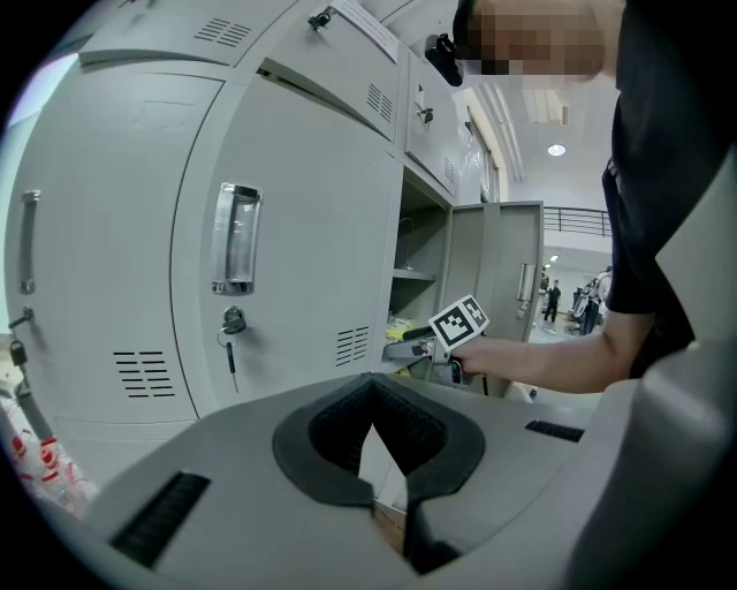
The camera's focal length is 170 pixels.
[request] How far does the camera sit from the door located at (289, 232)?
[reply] ~0.182m
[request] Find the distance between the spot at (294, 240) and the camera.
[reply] ~0.188m
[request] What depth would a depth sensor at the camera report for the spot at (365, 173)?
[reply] ~0.244m
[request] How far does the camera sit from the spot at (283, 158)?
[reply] ~0.157m
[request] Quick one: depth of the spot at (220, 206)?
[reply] ~0.123m
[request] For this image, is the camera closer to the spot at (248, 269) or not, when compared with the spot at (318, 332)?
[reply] Yes
